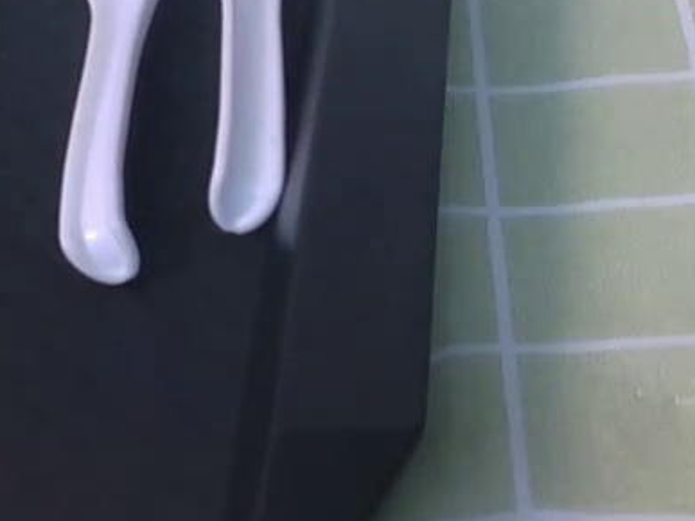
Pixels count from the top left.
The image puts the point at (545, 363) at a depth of 31.8 centimeters.
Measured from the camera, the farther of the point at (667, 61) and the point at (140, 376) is the point at (667, 61).
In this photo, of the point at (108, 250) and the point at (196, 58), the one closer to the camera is the point at (108, 250).
